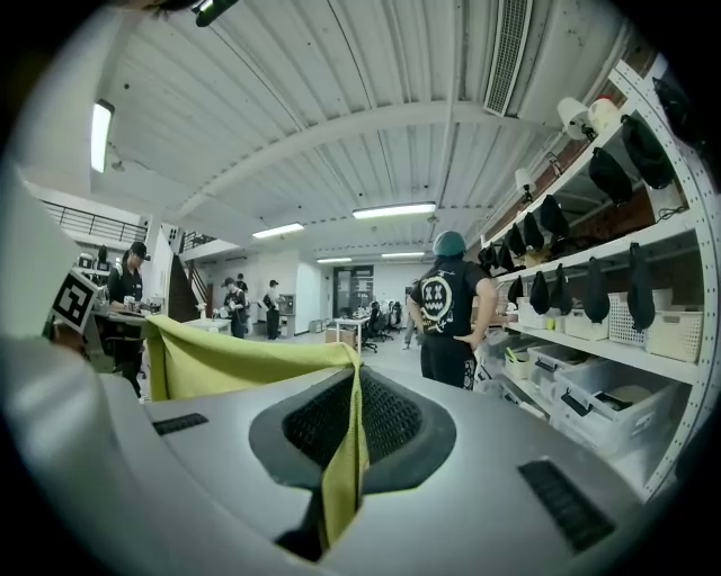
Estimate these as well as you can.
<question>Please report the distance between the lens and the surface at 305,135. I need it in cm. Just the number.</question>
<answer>126.4</answer>
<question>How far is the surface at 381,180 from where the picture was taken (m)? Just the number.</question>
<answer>2.124</answer>
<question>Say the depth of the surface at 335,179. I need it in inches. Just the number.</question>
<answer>82.7</answer>
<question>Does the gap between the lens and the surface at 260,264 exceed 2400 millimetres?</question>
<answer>Yes.</answer>
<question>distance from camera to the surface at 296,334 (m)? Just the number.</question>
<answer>4.876</answer>
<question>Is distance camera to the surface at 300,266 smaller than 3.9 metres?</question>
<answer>No.</answer>
